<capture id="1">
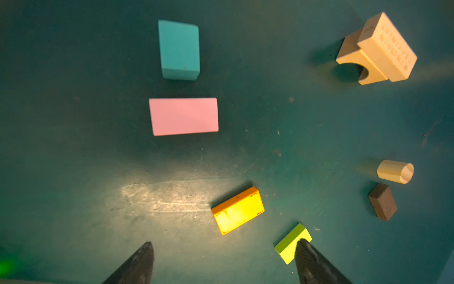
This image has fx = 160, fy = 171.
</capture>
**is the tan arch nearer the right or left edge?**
right

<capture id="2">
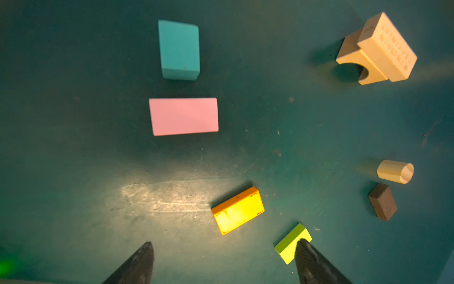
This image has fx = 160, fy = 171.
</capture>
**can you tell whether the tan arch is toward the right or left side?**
right

